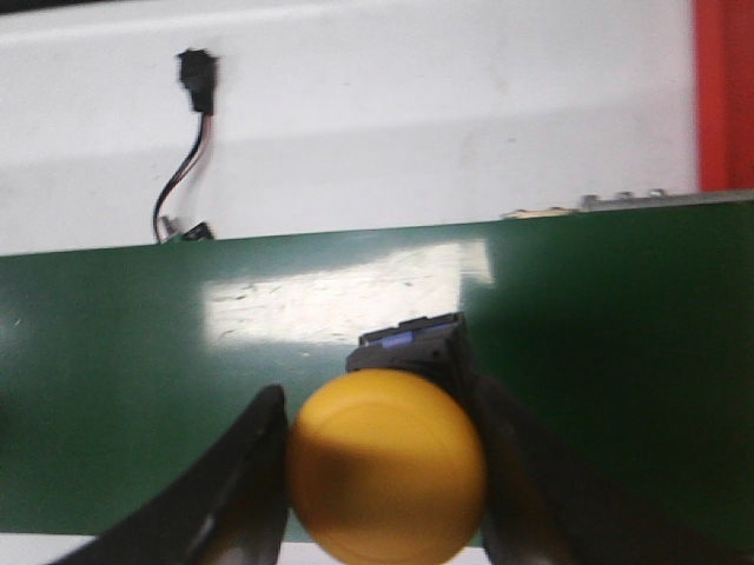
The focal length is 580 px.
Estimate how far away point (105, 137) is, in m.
0.395
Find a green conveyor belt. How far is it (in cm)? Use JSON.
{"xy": [119, 390], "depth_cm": 30.2}
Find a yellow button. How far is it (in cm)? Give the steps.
Pixel: (388, 465)
Edge pixels: (288, 466), (483, 466)
Size in the image = 483 − 288 = 195 px
Real size ≈ 3.2 cm
Depth = focal length × real size / size in the image = 580 × 3.2 / 195 = 9.5 cm
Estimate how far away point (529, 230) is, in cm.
26.3
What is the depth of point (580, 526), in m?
0.066
